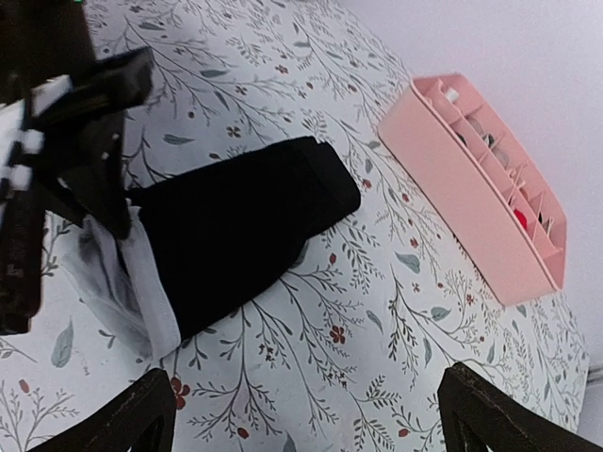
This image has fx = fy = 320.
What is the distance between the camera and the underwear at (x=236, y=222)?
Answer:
Maybe 8.8 in.
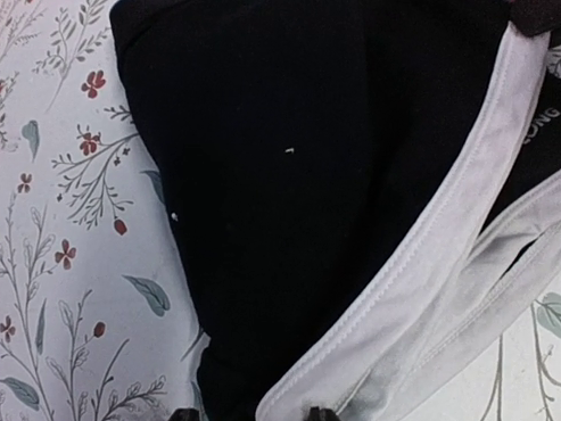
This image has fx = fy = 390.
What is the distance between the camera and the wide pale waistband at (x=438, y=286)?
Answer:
Maybe 4.6 in.
